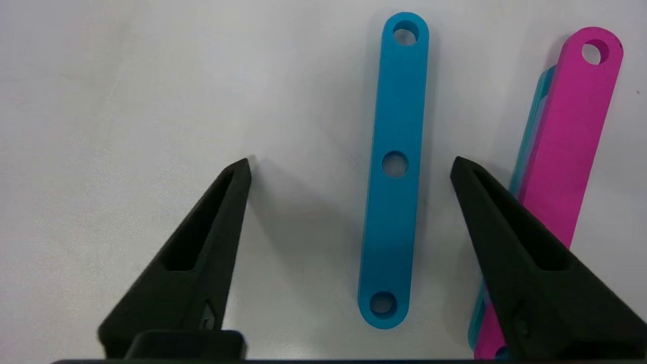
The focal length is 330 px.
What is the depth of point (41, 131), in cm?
13.1
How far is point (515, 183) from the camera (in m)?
0.123
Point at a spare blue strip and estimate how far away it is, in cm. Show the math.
Pixel: (391, 172)
Edges: (370, 168), (419, 172)
Span in the image = √((419 − 370)² + (172 − 168)²) = 49 px
Actual span ≈ 1.8 cm
Distance from the camera = focal length × actual span / span in the image = 330 × 1.8 / 49 = 12.1 cm
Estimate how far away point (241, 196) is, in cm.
11.2
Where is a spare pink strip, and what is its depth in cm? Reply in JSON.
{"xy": [566, 151], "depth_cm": 11.5}
